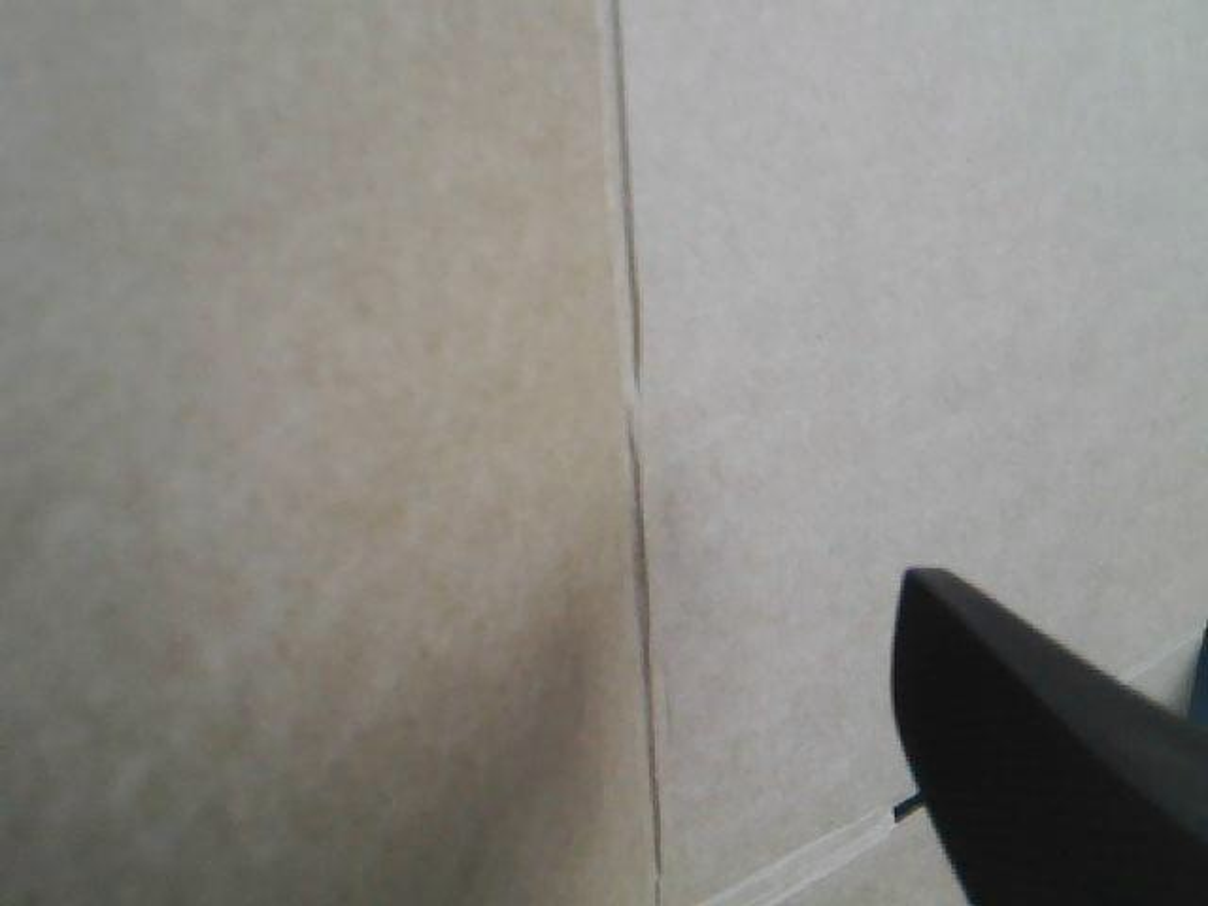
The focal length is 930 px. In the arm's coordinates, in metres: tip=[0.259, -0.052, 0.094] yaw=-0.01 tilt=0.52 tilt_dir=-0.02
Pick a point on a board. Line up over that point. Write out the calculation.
Board: at (906, 285)
Where the gripper would land: (526, 569)
Gap right in the image ≈ 0.079 m
Gap up in the image ≈ 0.031 m
Image right, in the arm's axes = (cos(yaw), sin(yaw)) = (cos(-0.01), sin(-0.01)) = (1.000, -0.010)
Image up, in the arm's axes = (-sin(yaw), cos(yaw)) = (0.010, 1.000)
Move = gap right × image right + gap up × image up = 0.079 × (1.000, -0.010) + 0.031 × (0.010, 1.000) = (0.079, 0.030) m
Goal = tip + move = (0.259, -0.052) + (0.079, 0.030) = (0.338, -0.022) m
Distance to move = √(0.079² + 0.030²) = 0.085 m
Lined up before the move (within 0.02 m)? 0.085 ≥ 0.02, so no
